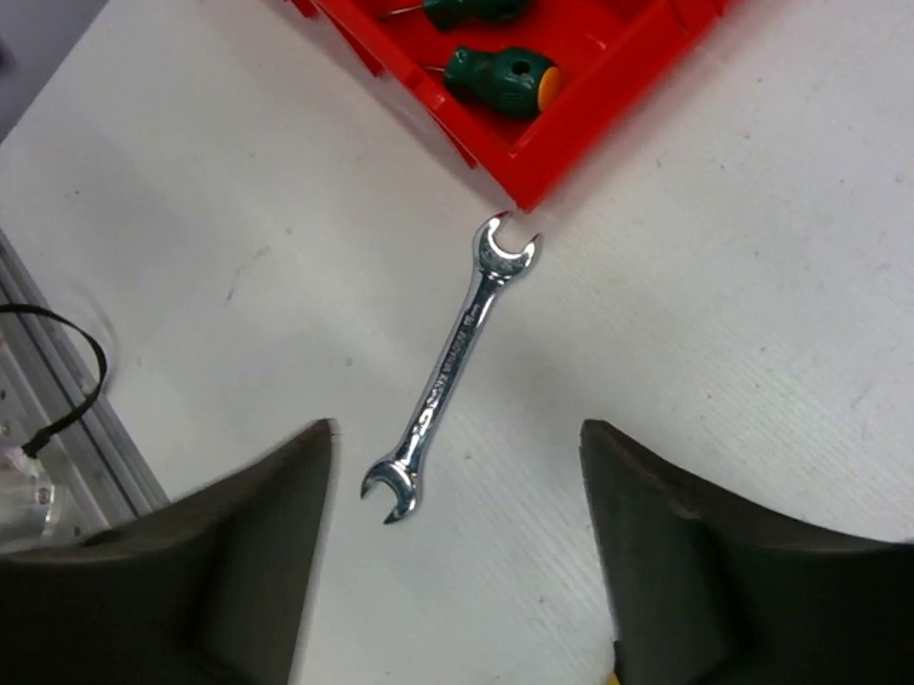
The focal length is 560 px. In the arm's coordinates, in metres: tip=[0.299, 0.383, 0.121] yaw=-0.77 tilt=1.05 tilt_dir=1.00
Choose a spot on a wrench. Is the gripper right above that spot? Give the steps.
Wrench: pixel (496, 267)
Where the gripper would land: (549, 437)
Offset right in the image ≈ -0.023 m
Offset up in the image ≈ 0.087 m
Image right, in the arm's axes = (cos(yaw), sin(yaw)) = (cos(-0.77), sin(-0.77)) = (0.718, -0.696)
Image up, in the arm's axes = (-sin(yaw), cos(yaw)) = (0.696, 0.718)
Move = offset right × image right + offset up × image up = -0.023 × (0.718, -0.696) + 0.087 × (0.696, 0.718) = (0.044, 0.078) m
New position = tip + move = (0.299, 0.383) + (0.044, 0.078) = (0.343, 0.461) m
Length of the move = √(0.044² + 0.078²) = 0.090 m
Lined up (within 0.02 m)? 0.090 ≥ 0.02, so no
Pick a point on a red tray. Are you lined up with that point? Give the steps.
Red tray: pixel (610, 46)
Where the gripper would land: (549, 437)
Offset right in the image ≈ 0.042 m
Offset up in the image ≈ 0.165 m
Image right, in the arm's axes = (cos(yaw), sin(yaw)) = (cos(-0.77), sin(-0.77)) = (0.718, -0.696)
Image up, in the arm's axes = (-sin(yaw), cos(yaw)) = (0.696, 0.718)
Move = offset right × image right + offset up × image up = 0.042 × (0.718, -0.696) + 0.165 × (0.696, 0.718) = (0.145, 0.089) m
New position = tip + move = (0.299, 0.383) + (0.145, 0.089) = (0.444, 0.472) m
Length of the move = √(0.145² + 0.089²) = 0.170 m
Lined up (within 0.02 m)? 0.170 ≥ 0.02, so no
